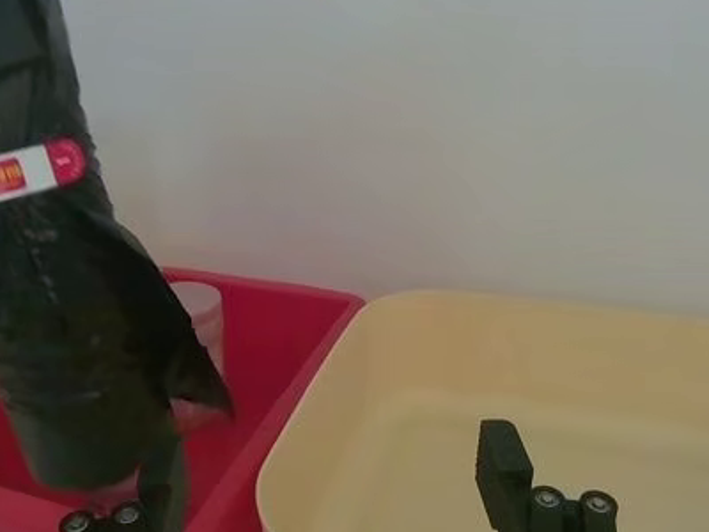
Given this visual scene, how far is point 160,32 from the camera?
0.491 metres

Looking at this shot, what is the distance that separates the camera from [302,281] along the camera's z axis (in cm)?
52.5

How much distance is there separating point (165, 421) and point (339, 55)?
1.048ft

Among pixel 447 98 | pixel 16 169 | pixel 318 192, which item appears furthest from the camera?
pixel 318 192

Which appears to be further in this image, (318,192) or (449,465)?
(318,192)

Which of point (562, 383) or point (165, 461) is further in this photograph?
point (562, 383)

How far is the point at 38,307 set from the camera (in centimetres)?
16.9

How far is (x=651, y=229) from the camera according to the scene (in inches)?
17.21

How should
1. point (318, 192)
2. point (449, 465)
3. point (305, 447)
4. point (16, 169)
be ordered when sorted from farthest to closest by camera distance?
point (318, 192), point (449, 465), point (305, 447), point (16, 169)

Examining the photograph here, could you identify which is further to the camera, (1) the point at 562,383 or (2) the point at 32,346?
(1) the point at 562,383

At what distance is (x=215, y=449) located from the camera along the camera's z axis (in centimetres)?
40.2

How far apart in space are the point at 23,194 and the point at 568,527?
14.2 centimetres

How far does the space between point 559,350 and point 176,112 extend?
313 millimetres

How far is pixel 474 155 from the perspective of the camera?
456 mm

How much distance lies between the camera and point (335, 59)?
46.1 cm

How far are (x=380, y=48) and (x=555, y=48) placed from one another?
0.106 metres

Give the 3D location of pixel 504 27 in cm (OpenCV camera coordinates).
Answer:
(8.7, -13.9, 42.0)

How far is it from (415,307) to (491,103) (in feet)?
0.440

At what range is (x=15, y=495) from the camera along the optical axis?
26.3 centimetres

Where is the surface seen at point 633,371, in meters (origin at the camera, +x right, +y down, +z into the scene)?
(0.165, 0.063, 0.421)

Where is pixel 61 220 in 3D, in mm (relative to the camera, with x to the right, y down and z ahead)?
(-71, -11, 165)

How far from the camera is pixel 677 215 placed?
16.86 inches

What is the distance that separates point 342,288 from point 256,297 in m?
0.084
